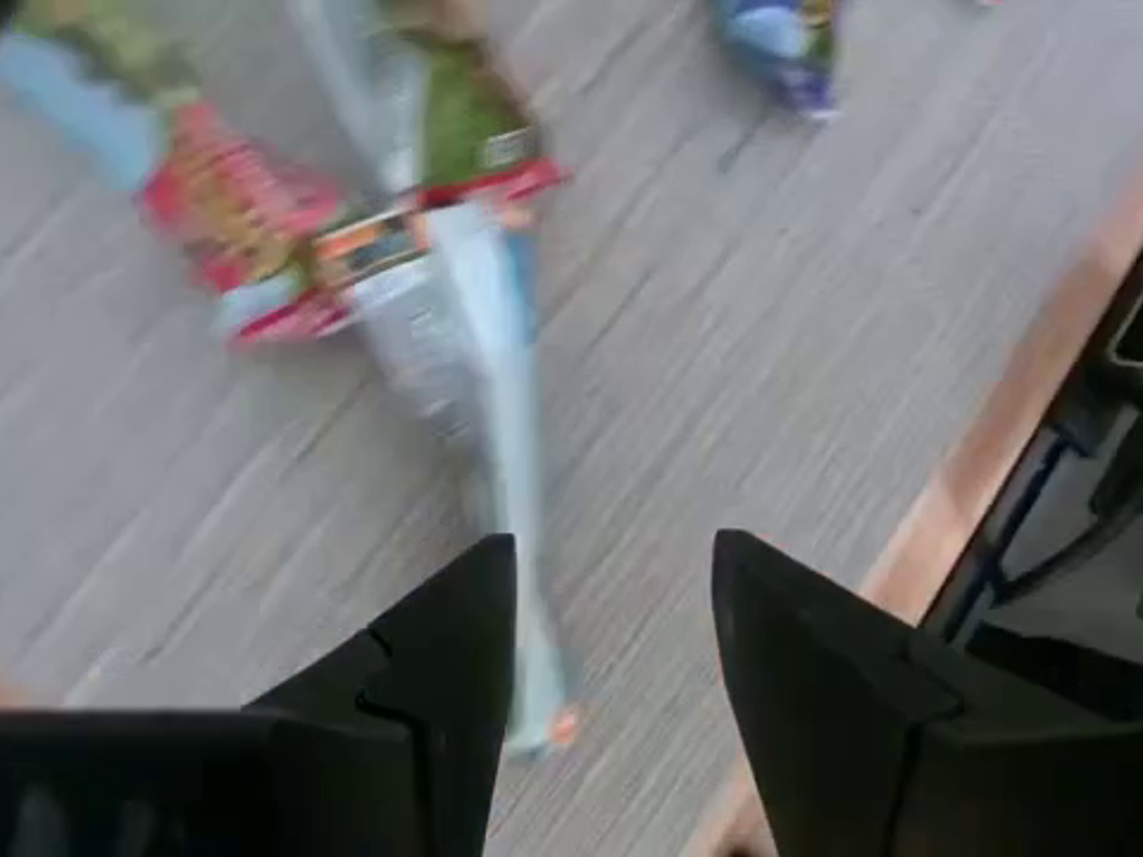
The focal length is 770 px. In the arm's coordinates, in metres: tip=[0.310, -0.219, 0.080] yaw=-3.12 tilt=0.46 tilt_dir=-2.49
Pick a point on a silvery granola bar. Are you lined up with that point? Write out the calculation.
Silvery granola bar: pixel (413, 334)
Spot straight below the gripper: (451, 479)
Offset right in the image ≈ -0.013 m
Offset up in the image ≈ 0.037 m
Image right, in the arm's axes = (cos(yaw), sin(yaw)) = (cos(-3.12), sin(-3.12)) = (-1.000, -0.022)
Image up, in the arm's axes = (-sin(yaw), cos(yaw)) = (0.022, -1.000)
Move = offset right × image right + offset up × image up = -0.013 × (-1.000, -0.022) + 0.037 × (0.022, -1.000) = (0.014, -0.037) m
Target = tip + move = (0.310, -0.219) + (0.014, -0.037) = (0.324, -0.256) m
Length of the move = √(0.014² + (-0.037)²) = 0.040 m
Lined up (within 0.02 m)? 0.040 ≥ 0.02, so no
